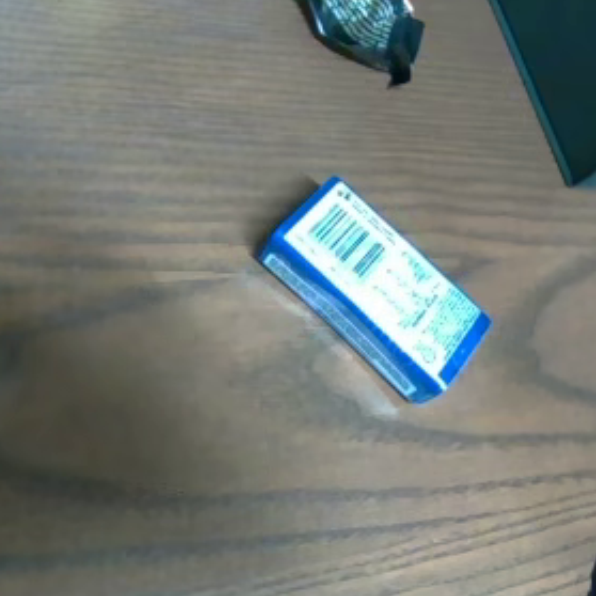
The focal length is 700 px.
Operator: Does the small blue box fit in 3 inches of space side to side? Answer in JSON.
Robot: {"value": true}
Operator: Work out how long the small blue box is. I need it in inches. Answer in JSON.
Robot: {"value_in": 3.0}
